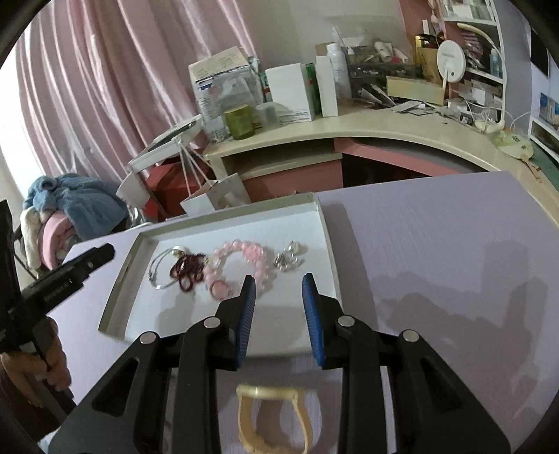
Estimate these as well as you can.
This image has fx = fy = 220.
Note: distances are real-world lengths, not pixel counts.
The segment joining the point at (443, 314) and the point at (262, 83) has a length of 697 mm.
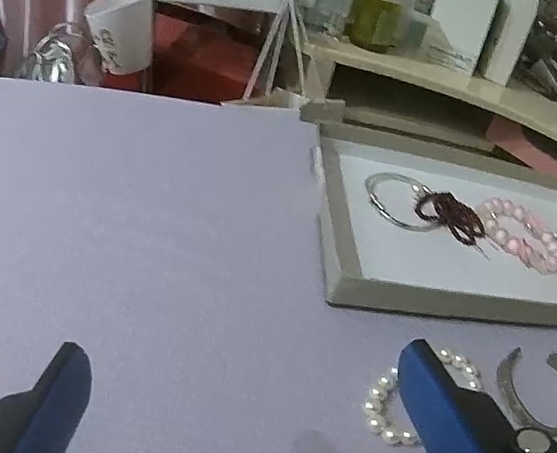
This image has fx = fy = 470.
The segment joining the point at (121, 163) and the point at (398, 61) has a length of 556 mm.
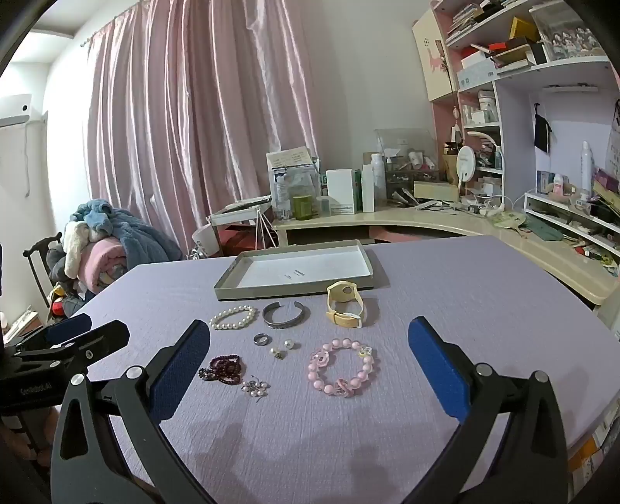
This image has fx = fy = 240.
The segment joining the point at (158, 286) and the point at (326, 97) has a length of 1162 mm.
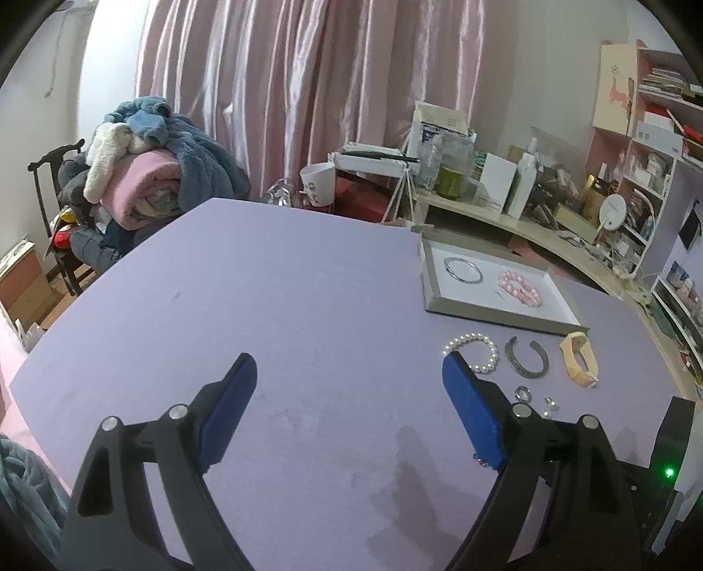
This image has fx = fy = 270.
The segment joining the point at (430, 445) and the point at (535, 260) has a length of 804 mm.
